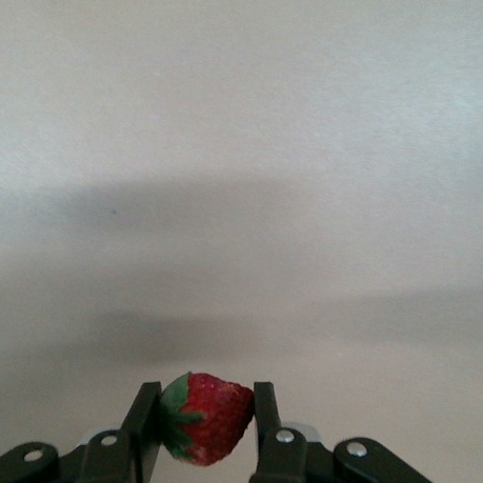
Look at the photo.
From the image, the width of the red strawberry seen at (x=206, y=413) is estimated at 3.1 cm.
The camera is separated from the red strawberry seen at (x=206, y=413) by 13.9 cm.
